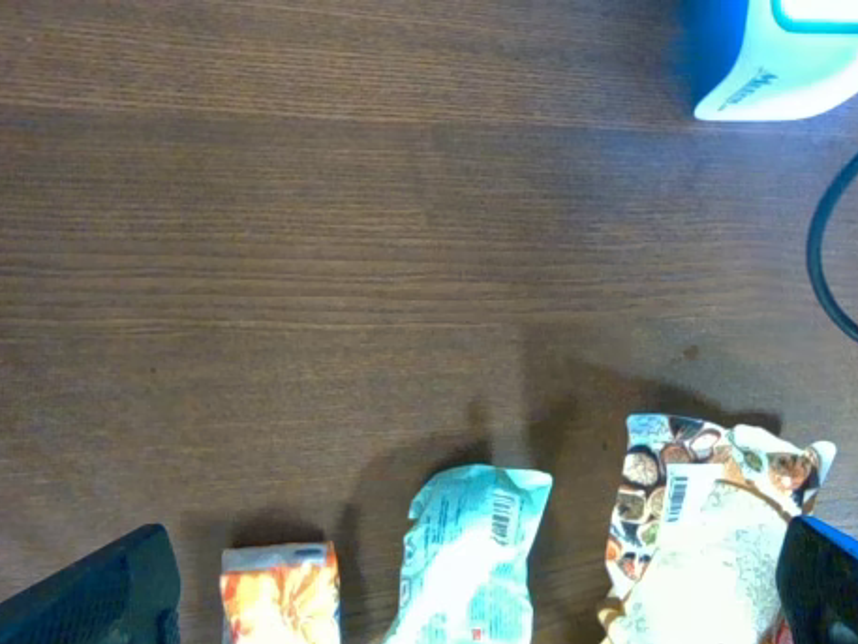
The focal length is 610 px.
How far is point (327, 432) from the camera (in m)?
0.306
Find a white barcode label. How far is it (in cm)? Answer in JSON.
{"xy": [504, 524], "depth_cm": 28.9}
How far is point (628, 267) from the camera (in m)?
0.339
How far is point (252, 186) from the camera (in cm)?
29.3
